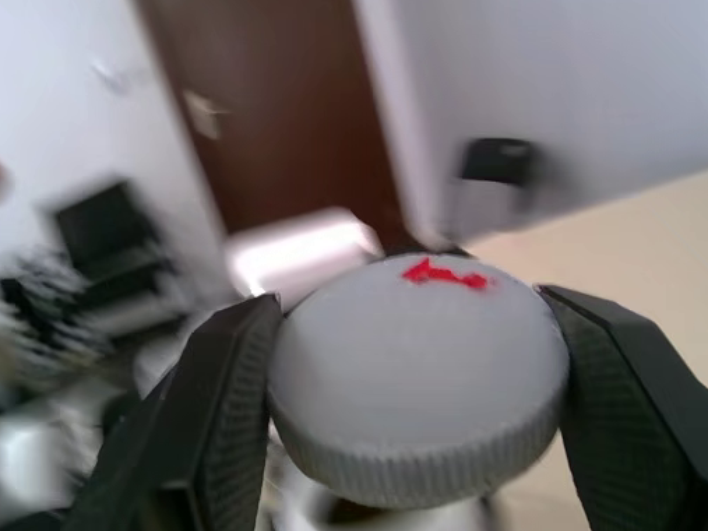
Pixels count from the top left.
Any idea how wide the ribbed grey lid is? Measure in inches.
1.7 in.
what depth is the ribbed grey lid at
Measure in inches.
3.4 in.
